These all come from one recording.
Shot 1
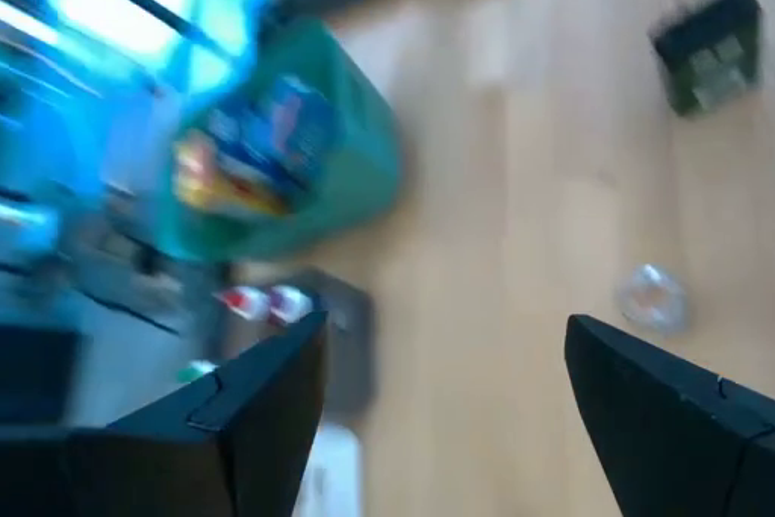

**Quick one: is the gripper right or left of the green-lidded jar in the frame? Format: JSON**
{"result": "left"}

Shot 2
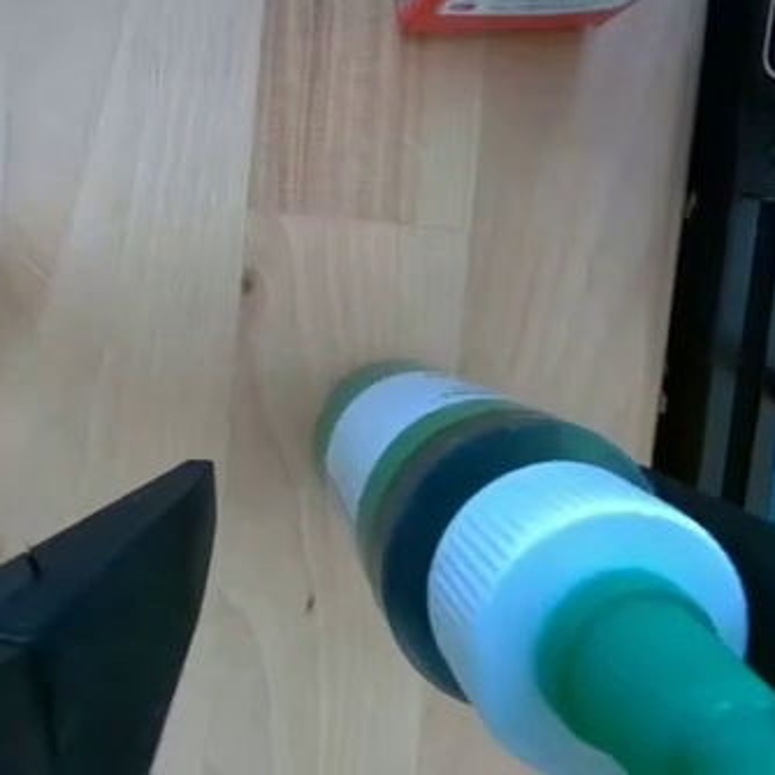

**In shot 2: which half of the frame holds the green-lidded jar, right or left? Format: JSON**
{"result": "right"}

